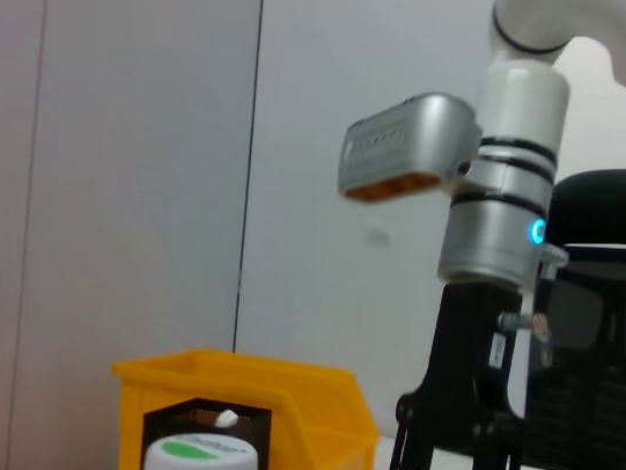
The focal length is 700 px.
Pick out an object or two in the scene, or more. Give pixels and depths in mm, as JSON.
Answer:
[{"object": "office chair", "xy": [616, 355], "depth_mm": 1639}]

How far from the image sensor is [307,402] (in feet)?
2.273

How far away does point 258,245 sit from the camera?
38.72 inches

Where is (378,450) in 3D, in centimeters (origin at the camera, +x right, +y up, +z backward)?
(7.9, -25.9, -83.9)

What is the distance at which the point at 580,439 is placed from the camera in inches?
63.52

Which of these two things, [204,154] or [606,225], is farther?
[606,225]

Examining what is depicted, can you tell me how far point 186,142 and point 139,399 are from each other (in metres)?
0.338

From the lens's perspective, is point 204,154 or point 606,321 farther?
point 606,321

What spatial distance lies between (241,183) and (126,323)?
292 millimetres

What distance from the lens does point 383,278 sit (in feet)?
3.024

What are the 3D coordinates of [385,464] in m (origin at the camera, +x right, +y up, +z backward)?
(0.081, -0.257, -0.784)

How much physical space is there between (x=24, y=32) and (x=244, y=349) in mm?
519

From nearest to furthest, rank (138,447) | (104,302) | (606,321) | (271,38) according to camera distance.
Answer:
(138,447) → (104,302) → (271,38) → (606,321)

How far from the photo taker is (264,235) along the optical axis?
981 mm

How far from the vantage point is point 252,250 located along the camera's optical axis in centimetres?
98.6

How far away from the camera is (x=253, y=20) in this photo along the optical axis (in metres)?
0.983

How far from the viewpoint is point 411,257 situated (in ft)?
2.985

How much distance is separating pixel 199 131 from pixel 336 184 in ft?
0.643
